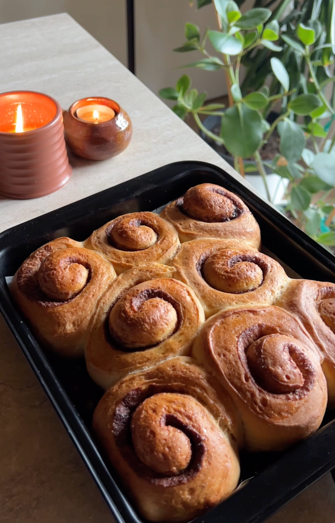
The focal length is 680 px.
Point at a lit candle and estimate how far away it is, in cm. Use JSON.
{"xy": [95, 113], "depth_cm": 72.8}
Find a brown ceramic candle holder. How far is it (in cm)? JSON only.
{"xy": [96, 129], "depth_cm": 70.7}
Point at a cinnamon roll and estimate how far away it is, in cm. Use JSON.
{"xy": [266, 373], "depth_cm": 51.4}
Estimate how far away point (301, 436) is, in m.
0.513
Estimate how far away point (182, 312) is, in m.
0.547
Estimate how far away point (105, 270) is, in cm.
58.2
